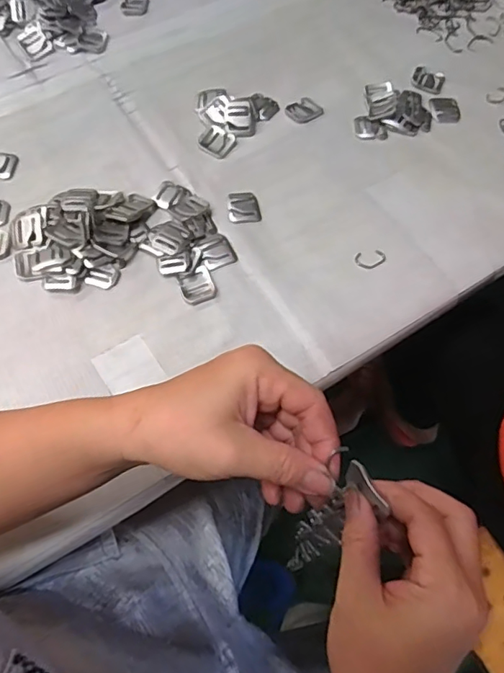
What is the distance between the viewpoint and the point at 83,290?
0.469 meters

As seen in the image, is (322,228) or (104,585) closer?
(104,585)

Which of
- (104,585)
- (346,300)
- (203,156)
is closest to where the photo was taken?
(104,585)

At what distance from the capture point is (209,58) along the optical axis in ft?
1.972

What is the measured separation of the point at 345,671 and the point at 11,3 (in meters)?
0.733

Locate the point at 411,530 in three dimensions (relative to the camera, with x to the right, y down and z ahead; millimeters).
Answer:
(79, 96, 258)

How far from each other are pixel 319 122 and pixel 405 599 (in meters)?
0.476

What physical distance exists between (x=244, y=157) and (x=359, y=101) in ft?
0.484

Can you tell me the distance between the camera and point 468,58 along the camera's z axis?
2.015 ft

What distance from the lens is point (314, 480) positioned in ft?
0.883

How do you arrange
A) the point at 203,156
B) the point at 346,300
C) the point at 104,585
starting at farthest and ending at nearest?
the point at 203,156, the point at 346,300, the point at 104,585

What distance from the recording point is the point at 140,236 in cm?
48.9

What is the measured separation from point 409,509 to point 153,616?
26.1 centimetres

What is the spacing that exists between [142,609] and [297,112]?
504mm

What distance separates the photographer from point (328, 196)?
523mm

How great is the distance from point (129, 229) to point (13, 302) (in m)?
0.123

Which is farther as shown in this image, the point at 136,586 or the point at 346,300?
the point at 346,300

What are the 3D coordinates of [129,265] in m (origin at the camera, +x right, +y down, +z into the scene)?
(-0.113, -0.066, 0.482)

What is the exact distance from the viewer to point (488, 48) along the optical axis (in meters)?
0.625

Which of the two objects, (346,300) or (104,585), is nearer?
(104,585)

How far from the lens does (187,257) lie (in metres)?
0.477

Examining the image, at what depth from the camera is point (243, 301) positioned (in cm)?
47.0

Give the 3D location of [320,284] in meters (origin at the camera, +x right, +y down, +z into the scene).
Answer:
(0.064, -0.048, 0.484)
